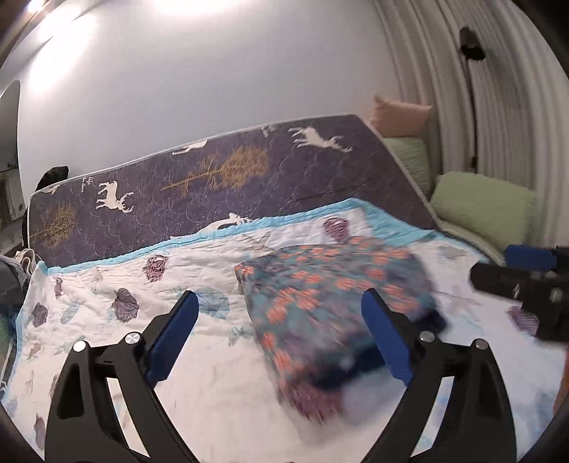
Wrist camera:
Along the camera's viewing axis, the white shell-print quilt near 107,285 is 51 cm out.
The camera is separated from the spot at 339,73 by 98 cm.
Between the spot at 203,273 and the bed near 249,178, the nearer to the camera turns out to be the spot at 203,273.
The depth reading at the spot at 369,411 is 17 cm.
